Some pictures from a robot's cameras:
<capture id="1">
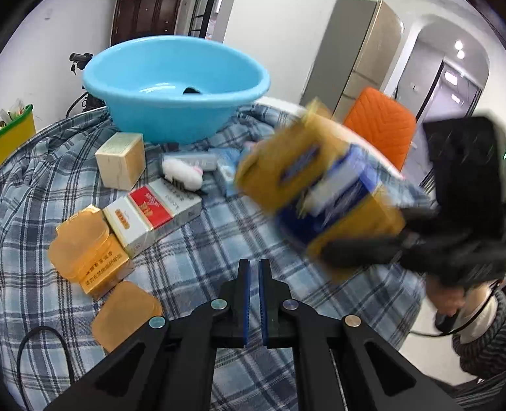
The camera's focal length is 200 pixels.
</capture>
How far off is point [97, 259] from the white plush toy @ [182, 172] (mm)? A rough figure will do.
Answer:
110 millimetres.
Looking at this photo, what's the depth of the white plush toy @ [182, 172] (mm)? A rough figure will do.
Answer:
179 millimetres.
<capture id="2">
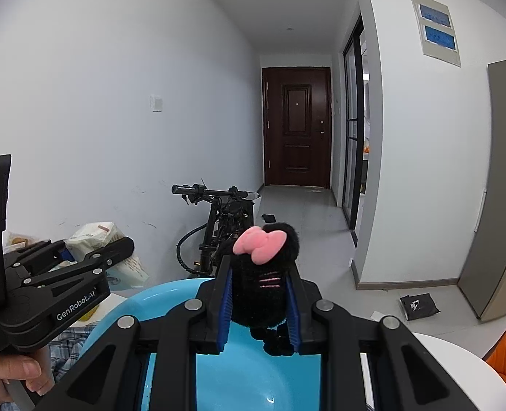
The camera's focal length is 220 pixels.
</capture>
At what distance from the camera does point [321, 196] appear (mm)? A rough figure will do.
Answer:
3466 millimetres.
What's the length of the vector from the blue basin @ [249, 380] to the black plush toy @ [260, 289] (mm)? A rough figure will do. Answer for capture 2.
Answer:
254 millimetres.
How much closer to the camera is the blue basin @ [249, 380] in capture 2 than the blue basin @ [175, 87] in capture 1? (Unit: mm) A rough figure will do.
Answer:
113 millimetres.
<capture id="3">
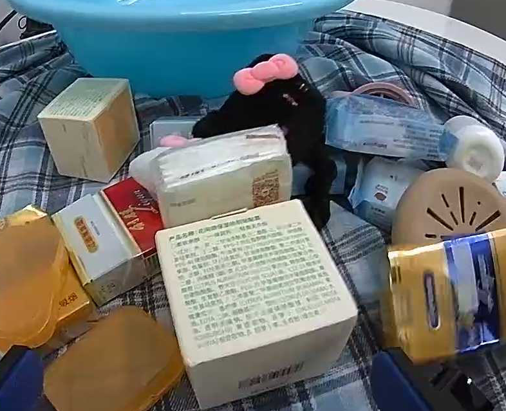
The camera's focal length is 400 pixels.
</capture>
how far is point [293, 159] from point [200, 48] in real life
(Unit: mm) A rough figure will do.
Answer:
102 millimetres.
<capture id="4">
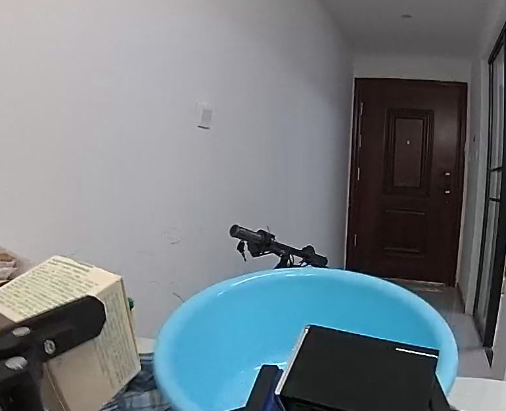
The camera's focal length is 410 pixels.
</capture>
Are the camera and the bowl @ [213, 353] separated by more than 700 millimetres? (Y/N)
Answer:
N.
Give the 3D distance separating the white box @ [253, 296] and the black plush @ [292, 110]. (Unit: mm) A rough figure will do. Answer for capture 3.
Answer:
106 millimetres.
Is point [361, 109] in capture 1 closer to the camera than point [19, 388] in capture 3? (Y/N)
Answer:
N.
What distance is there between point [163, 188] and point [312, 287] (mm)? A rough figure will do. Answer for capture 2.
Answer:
1286 millimetres.
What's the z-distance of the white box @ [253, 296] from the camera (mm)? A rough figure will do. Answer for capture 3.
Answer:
127 millimetres.
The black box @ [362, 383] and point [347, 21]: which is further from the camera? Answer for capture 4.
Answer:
Point [347, 21].
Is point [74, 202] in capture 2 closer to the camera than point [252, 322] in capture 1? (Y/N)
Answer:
N.
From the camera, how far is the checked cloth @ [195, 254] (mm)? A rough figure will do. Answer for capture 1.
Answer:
176 millimetres.
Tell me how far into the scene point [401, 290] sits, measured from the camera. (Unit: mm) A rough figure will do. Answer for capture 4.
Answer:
449 millimetres.
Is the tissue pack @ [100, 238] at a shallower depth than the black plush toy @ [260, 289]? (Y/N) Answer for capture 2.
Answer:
N.
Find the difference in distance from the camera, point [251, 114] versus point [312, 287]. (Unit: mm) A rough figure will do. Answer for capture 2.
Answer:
2874 millimetres.
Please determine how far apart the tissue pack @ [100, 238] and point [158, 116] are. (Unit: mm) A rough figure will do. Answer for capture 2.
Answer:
1168 millimetres.
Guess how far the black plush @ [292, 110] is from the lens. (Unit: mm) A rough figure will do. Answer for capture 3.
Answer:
196 millimetres.
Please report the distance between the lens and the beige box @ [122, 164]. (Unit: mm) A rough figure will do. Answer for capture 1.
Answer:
179 millimetres.
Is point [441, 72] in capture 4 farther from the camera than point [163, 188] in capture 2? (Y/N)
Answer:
Y.
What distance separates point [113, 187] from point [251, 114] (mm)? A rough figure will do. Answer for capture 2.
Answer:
2498 millimetres.
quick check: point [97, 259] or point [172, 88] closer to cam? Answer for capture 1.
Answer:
Point [97, 259].
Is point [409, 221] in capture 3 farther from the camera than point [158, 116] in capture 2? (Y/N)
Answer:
N.
